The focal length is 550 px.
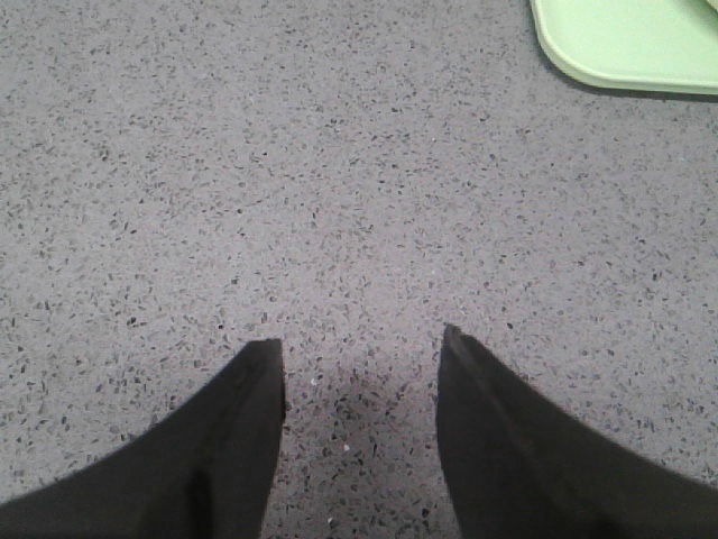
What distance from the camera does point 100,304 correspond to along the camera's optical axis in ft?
0.698

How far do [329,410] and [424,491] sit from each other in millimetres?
43

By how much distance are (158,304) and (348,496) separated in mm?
101

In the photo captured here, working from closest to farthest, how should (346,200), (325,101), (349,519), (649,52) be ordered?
(349,519) < (346,200) < (325,101) < (649,52)

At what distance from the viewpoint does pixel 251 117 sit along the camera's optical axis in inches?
10.29

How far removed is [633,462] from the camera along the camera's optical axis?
7.0cm

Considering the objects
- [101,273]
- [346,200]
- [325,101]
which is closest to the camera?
[101,273]

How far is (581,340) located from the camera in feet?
0.738

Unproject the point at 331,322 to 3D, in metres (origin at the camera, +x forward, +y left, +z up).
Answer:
(0.218, 0.011, -0.031)

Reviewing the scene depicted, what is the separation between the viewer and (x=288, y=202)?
0.792 ft

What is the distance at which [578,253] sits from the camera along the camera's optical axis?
24.5cm

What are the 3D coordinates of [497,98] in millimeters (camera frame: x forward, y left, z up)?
(282, -70, 75)

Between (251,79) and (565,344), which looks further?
(251,79)

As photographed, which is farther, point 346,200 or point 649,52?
point 649,52

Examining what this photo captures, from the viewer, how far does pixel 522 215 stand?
25.1cm

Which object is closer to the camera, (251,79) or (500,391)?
(500,391)

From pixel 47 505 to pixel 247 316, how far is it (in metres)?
0.154

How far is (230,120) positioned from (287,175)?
0.041 m

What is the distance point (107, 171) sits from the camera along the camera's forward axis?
0.241 m

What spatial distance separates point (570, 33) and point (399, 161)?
13.4 cm

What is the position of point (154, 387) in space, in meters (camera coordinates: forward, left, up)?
(0.201, 0.075, -0.052)

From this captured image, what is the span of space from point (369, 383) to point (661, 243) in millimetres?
149

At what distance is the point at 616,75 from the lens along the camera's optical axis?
278 millimetres
